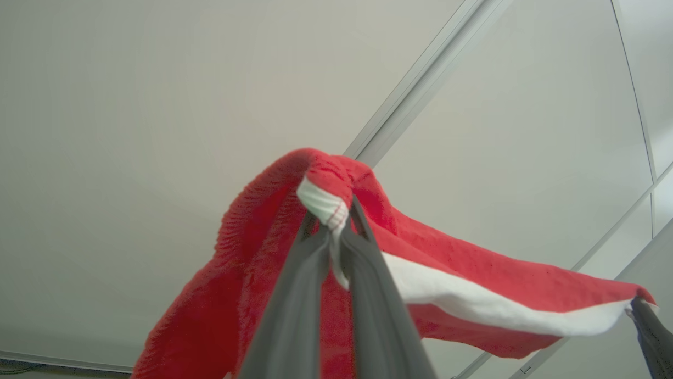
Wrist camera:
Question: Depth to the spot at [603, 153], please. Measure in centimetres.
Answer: 69.5

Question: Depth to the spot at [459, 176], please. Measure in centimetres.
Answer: 59.0

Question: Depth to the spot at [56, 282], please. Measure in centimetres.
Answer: 39.7

